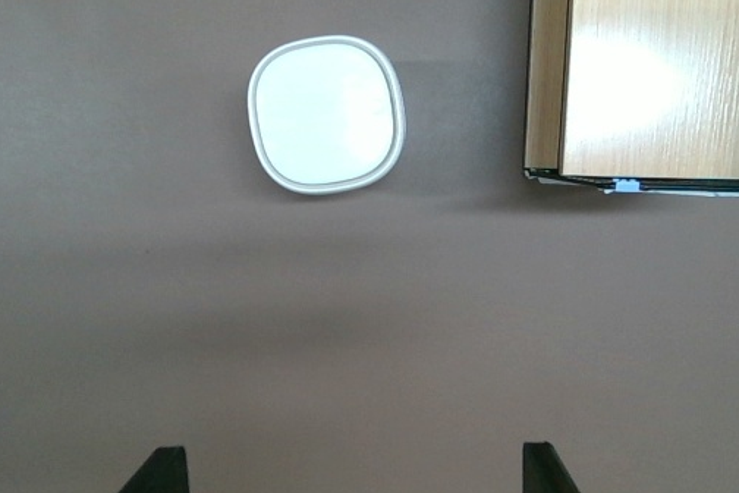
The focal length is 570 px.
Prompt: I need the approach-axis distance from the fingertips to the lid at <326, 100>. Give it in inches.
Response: Around 14 inches to go.

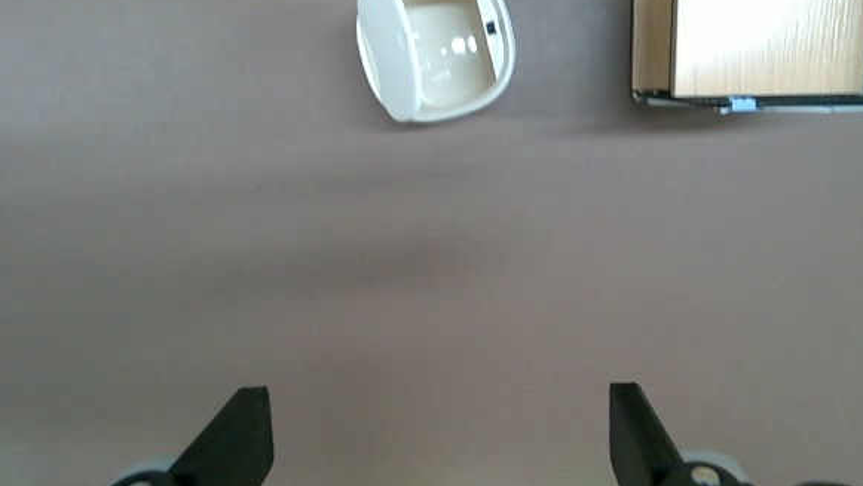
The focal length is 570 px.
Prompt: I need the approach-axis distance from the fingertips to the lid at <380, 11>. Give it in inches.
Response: Around 14 inches to go.

